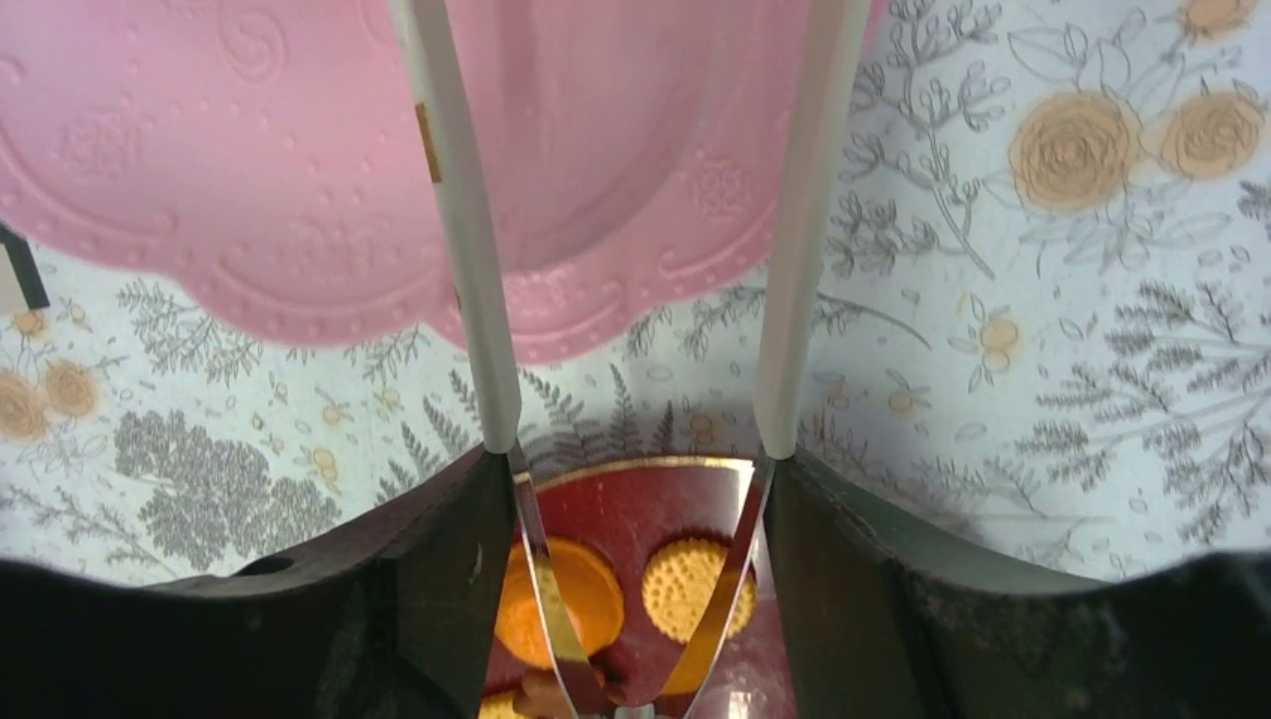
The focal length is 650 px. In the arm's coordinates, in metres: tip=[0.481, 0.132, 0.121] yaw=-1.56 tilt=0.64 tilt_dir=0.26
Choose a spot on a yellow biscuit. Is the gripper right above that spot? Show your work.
Yellow biscuit: at (685, 565)
Going straight down, the gripper lands at: (693, 339)
Gap right in the image ≈ -0.001 m
Gap up in the image ≈ -0.094 m
Image right, in the arm's axes = (cos(yaw), sin(yaw)) = (cos(-1.56), sin(-1.56)) = (0.011, -1.000)
Image up, in the arm's axes = (-sin(yaw), cos(yaw)) = (1.000, 0.011)
Move = gap right × image right + gap up × image up = -0.001 × (0.011, -1.000) + (-0.094) × (1.000, 0.011) = (-0.094, 0.000) m
Target = tip + move = (0.481, 0.132) + (-0.094, 0.000) = (0.387, 0.132) m
Length of the move = √((-0.094)² + 0.000²) = 0.094 m
Lined up (within 0.02 m)? 0.094 ≥ 0.02, so no
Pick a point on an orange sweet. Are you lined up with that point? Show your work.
Orange sweet: at (585, 572)
Going straight down, the gripper lands at: (693, 339)
Gap right in the image ≈ -0.044 m
Gap up in the image ≈ -0.103 m
Image right, in the arm's axes = (cos(yaw), sin(yaw)) = (cos(-1.56), sin(-1.56)) = (0.011, -1.000)
Image up, in the arm's axes = (-sin(yaw), cos(yaw)) = (1.000, 0.011)
Move = gap right × image right + gap up × image up = -0.044 × (0.011, -1.000) + (-0.103) × (1.000, 0.011) = (-0.103, 0.043) m
Target = tip + move = (0.481, 0.132) + (-0.103, 0.043) = (0.378, 0.175) m
Length of the move = √((-0.103)² + 0.043²) = 0.112 m
Lined up (within 0.02 m)? 0.112 ≥ 0.02, so no
